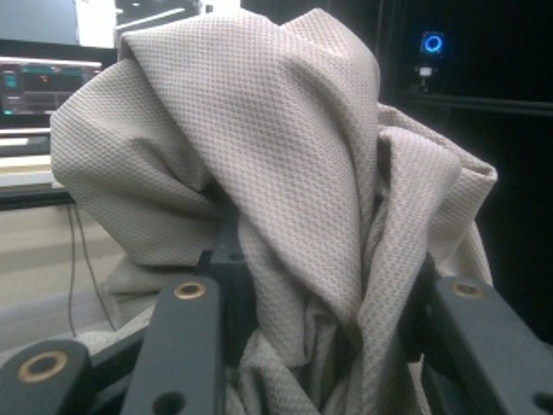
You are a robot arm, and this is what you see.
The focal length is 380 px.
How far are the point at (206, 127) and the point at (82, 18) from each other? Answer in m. 4.396 m
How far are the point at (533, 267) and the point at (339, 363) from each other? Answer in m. 1.457 m
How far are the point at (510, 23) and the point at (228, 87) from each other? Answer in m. 1.516 m
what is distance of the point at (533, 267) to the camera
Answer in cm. Its depth is about 126.1 cm.
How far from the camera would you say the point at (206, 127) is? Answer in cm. About 8.4 cm.
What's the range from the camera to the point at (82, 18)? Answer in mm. It's about 3609 mm away.
